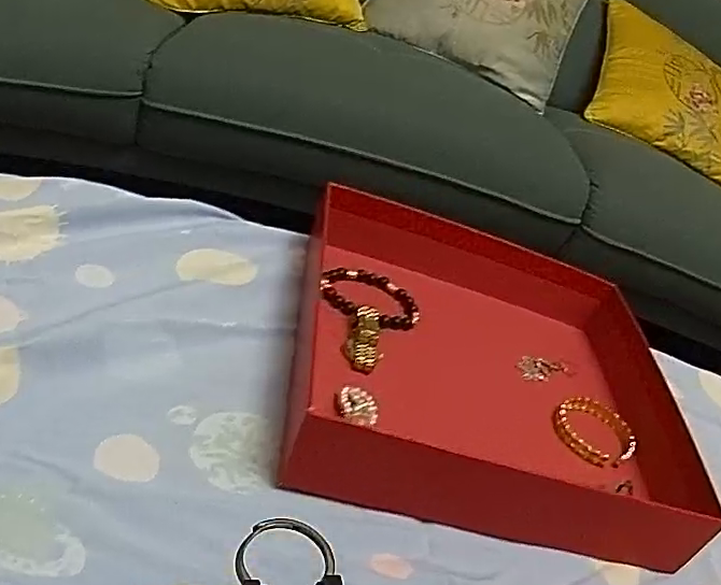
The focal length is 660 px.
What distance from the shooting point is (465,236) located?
48.7 centimetres

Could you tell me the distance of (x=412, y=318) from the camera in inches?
17.40

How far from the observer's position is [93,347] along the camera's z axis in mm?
324

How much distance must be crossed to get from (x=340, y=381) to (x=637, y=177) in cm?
96.1

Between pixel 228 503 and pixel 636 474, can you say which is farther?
pixel 636 474

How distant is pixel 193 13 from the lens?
1.128 meters

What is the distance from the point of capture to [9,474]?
0.803 feet

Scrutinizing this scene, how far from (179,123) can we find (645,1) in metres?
1.247

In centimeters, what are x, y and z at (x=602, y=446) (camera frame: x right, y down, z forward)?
(15.8, 9.3, 40.4)

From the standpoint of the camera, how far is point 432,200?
101.3 cm

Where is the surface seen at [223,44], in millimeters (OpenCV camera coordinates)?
(-200, -393, 976)

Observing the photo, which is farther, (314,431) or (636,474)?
(636,474)

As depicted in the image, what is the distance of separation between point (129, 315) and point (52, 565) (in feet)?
0.533

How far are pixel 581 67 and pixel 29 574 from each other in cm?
149.9

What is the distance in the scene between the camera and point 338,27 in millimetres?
1227

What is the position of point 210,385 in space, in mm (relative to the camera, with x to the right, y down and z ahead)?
(-76, 47, 332)

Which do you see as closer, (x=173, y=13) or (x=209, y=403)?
(x=209, y=403)

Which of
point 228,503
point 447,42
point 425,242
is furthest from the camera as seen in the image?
point 447,42

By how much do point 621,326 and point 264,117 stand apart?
0.622 m

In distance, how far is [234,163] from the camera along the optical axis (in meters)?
0.966

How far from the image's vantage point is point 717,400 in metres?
0.532

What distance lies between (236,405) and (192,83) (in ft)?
2.339

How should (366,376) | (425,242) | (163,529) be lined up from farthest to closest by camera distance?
1. (425,242)
2. (366,376)
3. (163,529)
